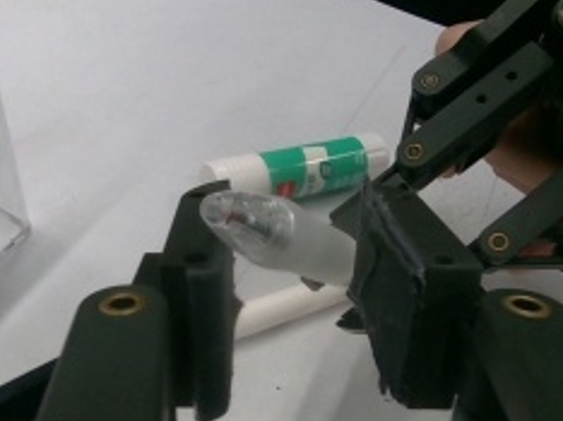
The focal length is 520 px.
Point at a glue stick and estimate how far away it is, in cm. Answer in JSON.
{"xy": [321, 167], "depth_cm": 24.9}
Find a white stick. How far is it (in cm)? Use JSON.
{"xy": [287, 306], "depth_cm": 21.0}
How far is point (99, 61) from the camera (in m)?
0.312
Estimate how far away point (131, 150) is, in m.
0.267
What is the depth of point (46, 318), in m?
0.200
